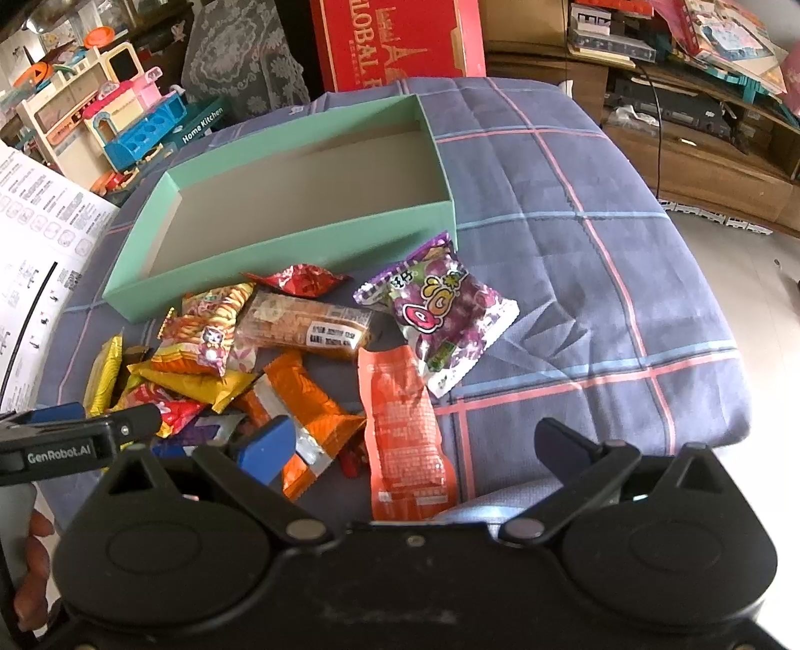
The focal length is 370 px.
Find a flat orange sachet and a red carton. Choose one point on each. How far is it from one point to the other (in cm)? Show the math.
Flat orange sachet: at (405, 429), depth ~ 22.9 cm
Red carton: at (394, 39), depth ~ 58.1 cm
Difference across the image ~ 65.0 cm
Depth difference = 58.1 - 22.9 = 35.2 cm
Total distance = sqrt(difference across the image**2 + depth difference**2) = sqrt(65.0**2 + 35.2**2) = 73.9 cm
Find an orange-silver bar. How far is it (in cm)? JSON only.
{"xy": [305, 405], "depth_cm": 23.3}
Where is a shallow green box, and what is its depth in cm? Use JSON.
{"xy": [280, 257], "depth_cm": 30.7}
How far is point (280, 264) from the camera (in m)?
0.315
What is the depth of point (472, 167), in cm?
39.3
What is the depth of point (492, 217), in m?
0.344
